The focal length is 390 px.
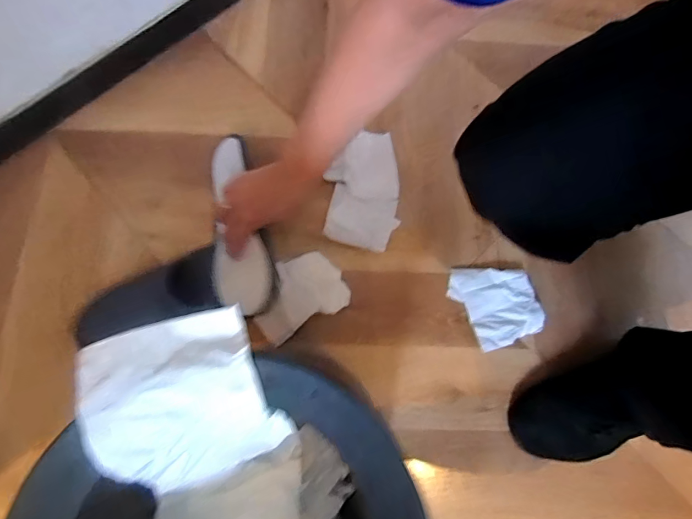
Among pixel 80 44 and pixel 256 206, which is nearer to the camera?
pixel 256 206

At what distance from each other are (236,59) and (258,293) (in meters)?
0.435

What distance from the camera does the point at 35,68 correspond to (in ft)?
2.428

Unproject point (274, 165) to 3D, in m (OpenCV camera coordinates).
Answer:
(-0.094, -0.124, 0.516)

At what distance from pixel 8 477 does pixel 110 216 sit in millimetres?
372

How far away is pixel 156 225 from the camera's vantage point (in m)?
0.602

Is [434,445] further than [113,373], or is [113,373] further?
[434,445]

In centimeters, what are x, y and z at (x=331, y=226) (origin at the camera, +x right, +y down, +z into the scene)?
(-2.2, -5.0, 60.4)

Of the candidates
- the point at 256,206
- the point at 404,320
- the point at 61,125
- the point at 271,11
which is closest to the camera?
the point at 256,206

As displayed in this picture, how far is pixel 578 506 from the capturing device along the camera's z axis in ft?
1.758

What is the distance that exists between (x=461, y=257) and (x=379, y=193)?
162 millimetres

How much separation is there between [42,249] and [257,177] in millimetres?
358

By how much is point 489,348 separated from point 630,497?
0.270 metres

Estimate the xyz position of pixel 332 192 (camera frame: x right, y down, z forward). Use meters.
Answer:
(-0.022, -0.108, 0.626)

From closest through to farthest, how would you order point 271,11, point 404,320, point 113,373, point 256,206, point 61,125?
1. point 113,373
2. point 256,206
3. point 404,320
4. point 61,125
5. point 271,11

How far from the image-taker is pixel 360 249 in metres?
0.606

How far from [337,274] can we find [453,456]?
298 mm

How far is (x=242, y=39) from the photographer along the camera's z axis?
70.0 centimetres

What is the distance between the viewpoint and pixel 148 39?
2.177 feet

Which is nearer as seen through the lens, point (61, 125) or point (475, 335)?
point (475, 335)

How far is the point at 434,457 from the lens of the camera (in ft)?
1.739

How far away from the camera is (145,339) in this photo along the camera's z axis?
238mm

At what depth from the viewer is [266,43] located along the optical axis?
0.710 metres
